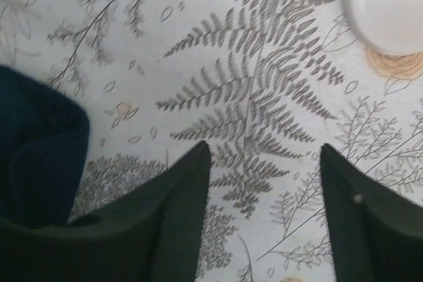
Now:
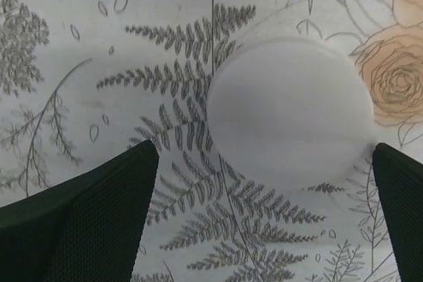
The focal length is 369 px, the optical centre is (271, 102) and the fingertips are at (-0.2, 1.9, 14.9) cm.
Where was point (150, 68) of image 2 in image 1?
out of view
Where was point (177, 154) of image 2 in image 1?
[225, 53]
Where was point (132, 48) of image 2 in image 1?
out of view
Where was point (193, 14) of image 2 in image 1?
out of view
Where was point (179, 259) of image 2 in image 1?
[181, 150]
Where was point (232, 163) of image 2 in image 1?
[264, 72]
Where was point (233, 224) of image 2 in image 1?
[242, 127]
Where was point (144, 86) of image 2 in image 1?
out of view
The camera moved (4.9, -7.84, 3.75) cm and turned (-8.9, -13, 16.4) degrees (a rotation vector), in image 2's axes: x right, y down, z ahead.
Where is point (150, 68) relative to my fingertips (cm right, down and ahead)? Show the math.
Match in image 1: out of view, so can't triangulate
Depth by eye ≈ 14.3 cm
Right of the camera = (x − centre x) × depth ÷ focal length = (150 − 271) × 14.3 ÷ 369 = -4.7 cm
Down from the camera = (y − centre y) × depth ÷ focal length = (68 − 102) × 14.3 ÷ 369 = -1.3 cm
From the fingertips = (right, down, depth) − fingertips = (-4.7, -1.3, 14.3) − (-0.2, 1.9, 14.9) = (-4.5, -3.2, -0.6) cm
Between the fingers? no
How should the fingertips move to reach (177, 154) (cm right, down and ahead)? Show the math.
Match in image 1: (225, 53)
Lens distortion: small
With the camera's turn undone = (225, 53) rotated by (8.9, 13, -16.4) degrees = (287, -2)
Parallax in y = -2 − 154 = -156 px
Pixels from centre = -2 − 102 = -104 px
Depth = (focal length × move down − pixels from centre × move ahead) ÷ parallax = (369 × (-7.84) − (-104) × 3.75) ÷ (-156) = (-2892.96 − (-390)) ÷ (-156) = -2502.96 ÷ (-156) = 16.0 cm
Right of the camera = (x − centre x) × depth ÷ focal length = (177 − 271) × 16.0 ÷ 369 = -4.1 cm
Down from the camera = (y − centre y) × depth ÷ focal length = (154 − 102) × 16.0 ÷ 369 = 2.3 cm
From the fingertips = (right, down, depth) − fingertips = (-4.1, 2.3, 16.0) − (-0.2, 1.9, 14.9) = (-3.9, 0.4, 1.1) cm
Between the fingers? maybe
